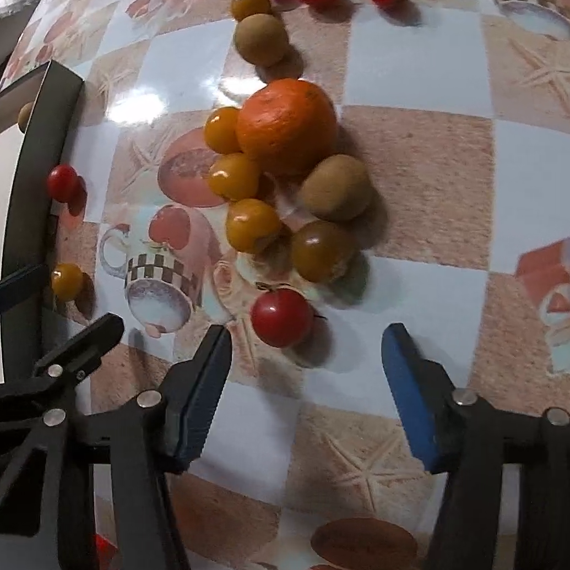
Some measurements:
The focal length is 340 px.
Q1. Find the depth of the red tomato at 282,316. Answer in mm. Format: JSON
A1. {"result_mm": 117}

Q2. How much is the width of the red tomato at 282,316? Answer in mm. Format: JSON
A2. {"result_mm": 23}

